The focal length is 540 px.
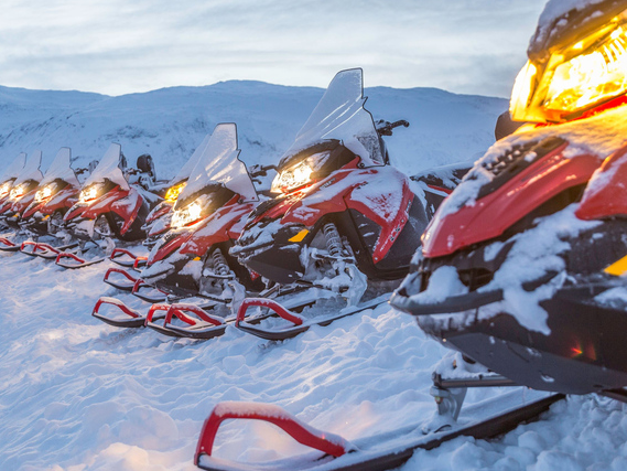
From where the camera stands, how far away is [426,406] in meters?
2.17

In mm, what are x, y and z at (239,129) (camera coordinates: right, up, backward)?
(-4948, 7063, -36458)

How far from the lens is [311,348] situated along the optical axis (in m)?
3.49

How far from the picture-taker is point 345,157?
440 centimetres

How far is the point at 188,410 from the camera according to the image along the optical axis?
9.20 feet

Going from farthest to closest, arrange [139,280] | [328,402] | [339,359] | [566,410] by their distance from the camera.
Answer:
[139,280]
[339,359]
[328,402]
[566,410]

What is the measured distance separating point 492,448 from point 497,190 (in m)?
0.85

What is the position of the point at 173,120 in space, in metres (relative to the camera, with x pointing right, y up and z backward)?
(-10.47, 8.55, -40.72)

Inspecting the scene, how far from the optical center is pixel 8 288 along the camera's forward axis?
782 cm

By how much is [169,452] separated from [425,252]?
150 cm

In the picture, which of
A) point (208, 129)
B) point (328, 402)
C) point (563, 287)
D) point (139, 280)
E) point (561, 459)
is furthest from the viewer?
point (208, 129)

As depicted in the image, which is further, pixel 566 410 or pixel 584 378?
pixel 566 410

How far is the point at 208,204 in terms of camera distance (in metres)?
5.42

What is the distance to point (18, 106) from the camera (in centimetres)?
6677

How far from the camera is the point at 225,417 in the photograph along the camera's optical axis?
1.62 m

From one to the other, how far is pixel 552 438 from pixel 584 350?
612mm

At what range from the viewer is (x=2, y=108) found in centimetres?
6732

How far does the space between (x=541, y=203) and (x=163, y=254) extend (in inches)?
170

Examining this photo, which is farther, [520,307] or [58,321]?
[58,321]

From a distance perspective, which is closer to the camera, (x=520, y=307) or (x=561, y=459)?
(x=520, y=307)

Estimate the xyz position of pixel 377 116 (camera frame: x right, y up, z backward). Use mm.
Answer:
(4651, 8659, -39831)

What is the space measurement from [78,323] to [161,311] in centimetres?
85

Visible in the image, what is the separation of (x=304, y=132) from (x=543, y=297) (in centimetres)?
360
